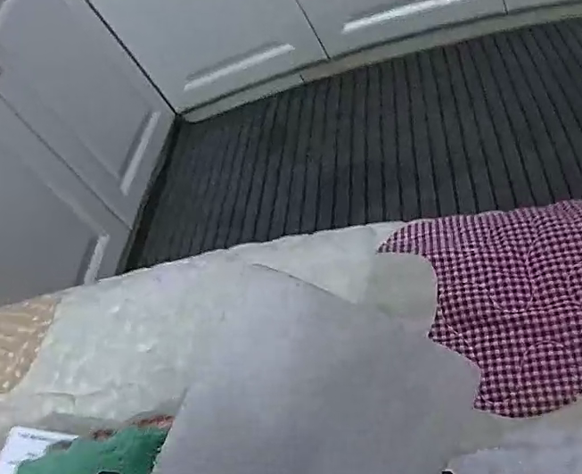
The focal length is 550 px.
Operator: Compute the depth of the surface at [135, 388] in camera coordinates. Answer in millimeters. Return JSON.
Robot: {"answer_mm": 245}
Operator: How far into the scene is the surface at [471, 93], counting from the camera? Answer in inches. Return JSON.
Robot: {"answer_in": 43.8}
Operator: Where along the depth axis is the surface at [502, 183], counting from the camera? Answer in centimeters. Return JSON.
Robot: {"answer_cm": 91.6}
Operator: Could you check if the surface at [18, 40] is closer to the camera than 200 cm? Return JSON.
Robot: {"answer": true}
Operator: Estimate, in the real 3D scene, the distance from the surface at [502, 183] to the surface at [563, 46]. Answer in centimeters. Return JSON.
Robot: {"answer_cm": 46.0}
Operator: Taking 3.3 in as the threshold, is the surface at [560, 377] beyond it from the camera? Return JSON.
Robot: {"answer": true}
